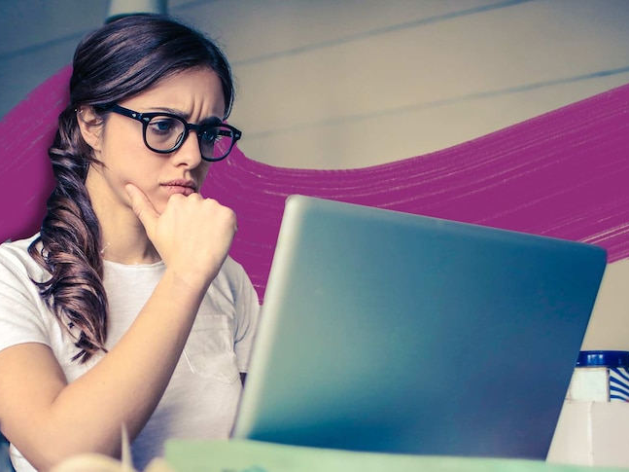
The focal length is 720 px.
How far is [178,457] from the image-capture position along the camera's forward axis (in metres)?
0.51

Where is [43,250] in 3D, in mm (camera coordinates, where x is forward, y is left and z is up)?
(1197, 451, -24)

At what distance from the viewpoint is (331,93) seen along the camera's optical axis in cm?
219

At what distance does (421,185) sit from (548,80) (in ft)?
1.42

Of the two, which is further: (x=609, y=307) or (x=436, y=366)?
(x=609, y=307)

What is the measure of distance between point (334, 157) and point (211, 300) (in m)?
0.91

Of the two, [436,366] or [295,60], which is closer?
[436,366]

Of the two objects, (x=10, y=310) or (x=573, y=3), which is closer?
(x=10, y=310)

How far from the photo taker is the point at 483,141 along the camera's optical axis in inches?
77.5

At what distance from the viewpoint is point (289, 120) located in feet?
7.35

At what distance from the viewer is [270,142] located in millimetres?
2256

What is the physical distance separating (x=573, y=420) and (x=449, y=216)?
0.75 meters

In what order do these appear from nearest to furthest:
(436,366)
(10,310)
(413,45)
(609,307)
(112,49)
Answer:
1. (436,366)
2. (10,310)
3. (112,49)
4. (609,307)
5. (413,45)

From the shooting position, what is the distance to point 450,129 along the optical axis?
2024mm

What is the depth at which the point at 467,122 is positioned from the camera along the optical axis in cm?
200

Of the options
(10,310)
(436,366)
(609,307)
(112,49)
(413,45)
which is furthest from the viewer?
(413,45)

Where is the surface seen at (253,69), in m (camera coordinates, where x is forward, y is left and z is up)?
(2.33, 0.20, 0.54)

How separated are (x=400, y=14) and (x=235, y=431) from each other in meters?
1.78

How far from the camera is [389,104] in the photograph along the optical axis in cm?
212

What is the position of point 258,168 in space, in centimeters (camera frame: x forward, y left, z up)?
(225, 18, 21)

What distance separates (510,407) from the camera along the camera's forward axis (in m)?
0.74

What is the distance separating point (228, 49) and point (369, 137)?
0.60 metres

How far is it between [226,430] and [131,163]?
469 millimetres
